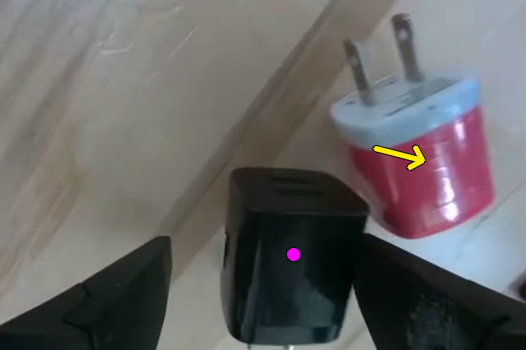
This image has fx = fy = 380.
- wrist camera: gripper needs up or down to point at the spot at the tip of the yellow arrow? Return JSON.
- {"result": "up"}
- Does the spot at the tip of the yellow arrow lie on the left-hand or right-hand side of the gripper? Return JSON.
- {"result": "right"}
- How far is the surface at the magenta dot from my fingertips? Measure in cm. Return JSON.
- {"result_cm": 2}
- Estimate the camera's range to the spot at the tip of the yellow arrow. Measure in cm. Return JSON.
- {"result_cm": 9}
